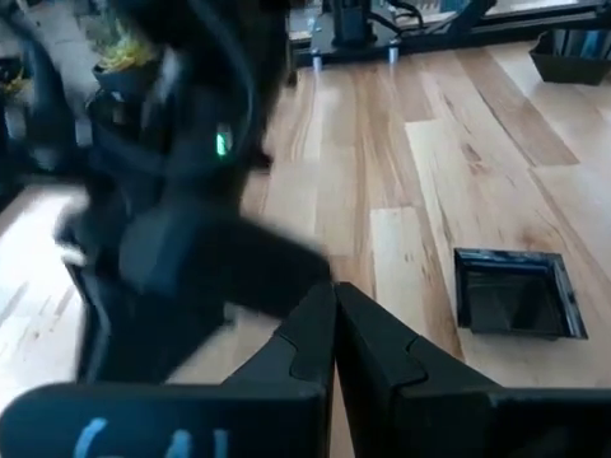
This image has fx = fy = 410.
Query: Would you say the point at (x=353, y=80) or the point at (x=563, y=210) is farther from the camera?
Result: The point at (x=353, y=80)
Query: I want the depth gap: how far behind the point at (x=266, y=346) is the point at (x=592, y=180)?
Result: 0.261 m
Query: distance camera the point at (x=517, y=247)
Result: 0.286 m
